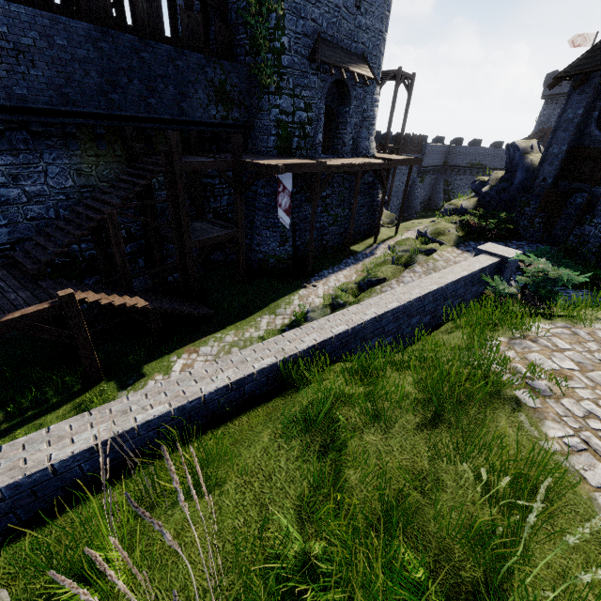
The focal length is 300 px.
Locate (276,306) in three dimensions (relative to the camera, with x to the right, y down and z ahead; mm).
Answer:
(-1121, 286, 14070)

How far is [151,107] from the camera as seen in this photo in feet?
40.9

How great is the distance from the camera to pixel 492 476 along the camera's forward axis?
296cm

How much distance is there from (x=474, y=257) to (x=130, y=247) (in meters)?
14.2

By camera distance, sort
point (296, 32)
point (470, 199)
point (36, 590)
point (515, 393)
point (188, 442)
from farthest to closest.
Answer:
point (470, 199)
point (296, 32)
point (515, 393)
point (188, 442)
point (36, 590)

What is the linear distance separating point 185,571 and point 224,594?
0.34 m

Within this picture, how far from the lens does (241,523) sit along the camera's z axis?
2.52 metres

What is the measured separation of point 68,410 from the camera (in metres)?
8.60

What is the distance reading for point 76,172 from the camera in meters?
11.6

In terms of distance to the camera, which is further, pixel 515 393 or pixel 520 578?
pixel 515 393

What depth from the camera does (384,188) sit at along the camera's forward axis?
68.7ft

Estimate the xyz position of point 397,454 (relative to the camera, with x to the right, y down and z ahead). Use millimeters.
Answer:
(1033, 1633, 3195)

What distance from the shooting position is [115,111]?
37.8 feet

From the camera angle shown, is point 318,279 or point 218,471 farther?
point 318,279

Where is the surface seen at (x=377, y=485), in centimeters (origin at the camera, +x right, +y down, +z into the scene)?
(74, 179, 291)

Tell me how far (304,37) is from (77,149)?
11862 mm

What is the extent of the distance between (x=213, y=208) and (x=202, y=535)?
55.8 feet

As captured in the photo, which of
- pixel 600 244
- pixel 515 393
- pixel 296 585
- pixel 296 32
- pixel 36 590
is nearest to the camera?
pixel 296 585

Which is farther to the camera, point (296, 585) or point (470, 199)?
point (470, 199)

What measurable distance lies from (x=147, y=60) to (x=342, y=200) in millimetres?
13225

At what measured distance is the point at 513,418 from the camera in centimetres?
360

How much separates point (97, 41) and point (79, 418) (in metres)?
13.3

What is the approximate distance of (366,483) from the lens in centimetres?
290
